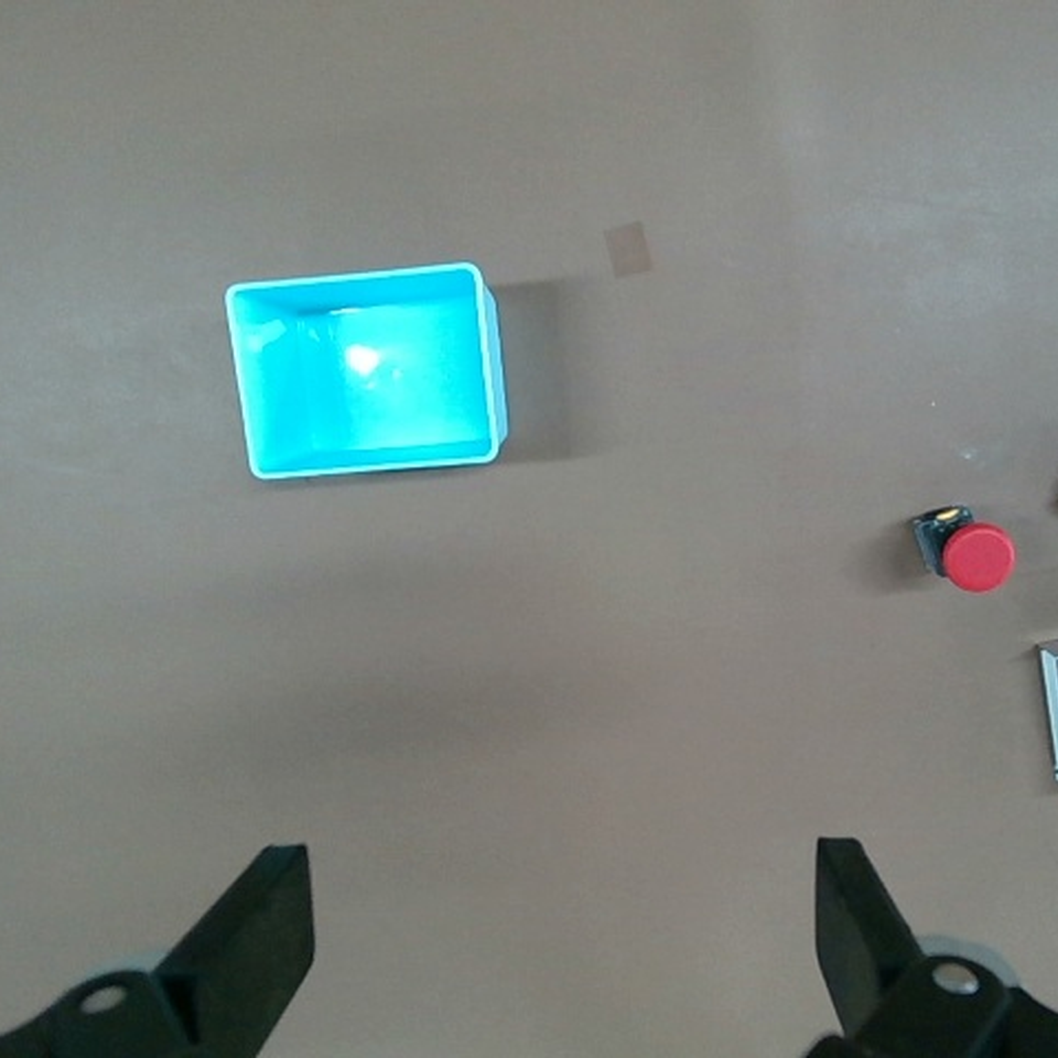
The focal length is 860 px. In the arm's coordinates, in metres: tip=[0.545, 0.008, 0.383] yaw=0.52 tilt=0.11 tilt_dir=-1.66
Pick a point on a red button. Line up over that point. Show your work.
Red button: at (979, 552)
Spot straight below the gripper: (646, 524)
Offset right in the image: about 0.187 m
Offset up in the image: about -0.004 m
Image right, in the arm's axes = (cos(yaw), sin(yaw)) = (cos(0.52), sin(0.52)) = (0.868, 0.497)
Image up, in the arm's axes = (-sin(yaw), cos(yaw)) = (-0.497, 0.868)
Move = offset right * image right + offset up * image up = 0.187 * (0.868, 0.497) + (-0.004) * (-0.497, 0.868) = (0.164, 0.089) m
New position = tip + move = (0.545, 0.008) + (0.164, 0.089) = (0.709, 0.097) m
Distance to move = sqrt(0.164^2 + 0.089^2) = 0.187 m
Lined up before the move (within 0.02 m)? 0.187 >= 0.02, so no
